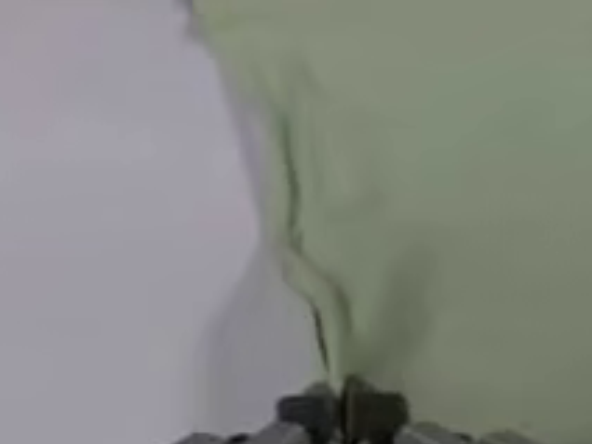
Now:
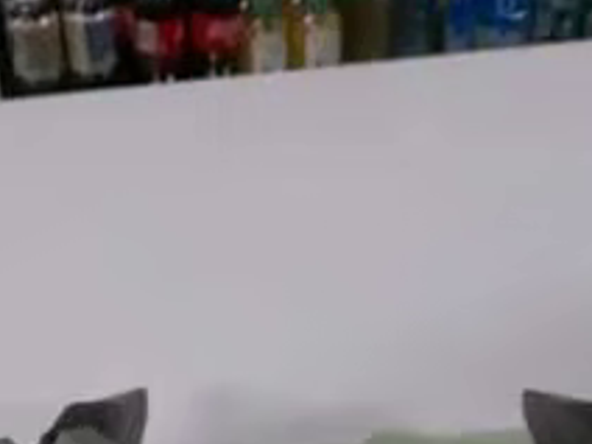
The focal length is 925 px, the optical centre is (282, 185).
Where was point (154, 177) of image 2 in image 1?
out of view
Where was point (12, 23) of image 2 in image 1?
out of view
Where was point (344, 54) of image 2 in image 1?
out of view
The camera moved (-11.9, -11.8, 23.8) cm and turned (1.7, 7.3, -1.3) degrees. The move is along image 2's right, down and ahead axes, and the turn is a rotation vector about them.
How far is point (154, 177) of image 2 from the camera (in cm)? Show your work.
In image 1: out of view, so can't triangulate
Depth by eye ≈ 36.1 cm
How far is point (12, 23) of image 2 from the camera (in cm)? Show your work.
In image 1: out of view, so can't triangulate
Depth by eye ≈ 109.1 cm
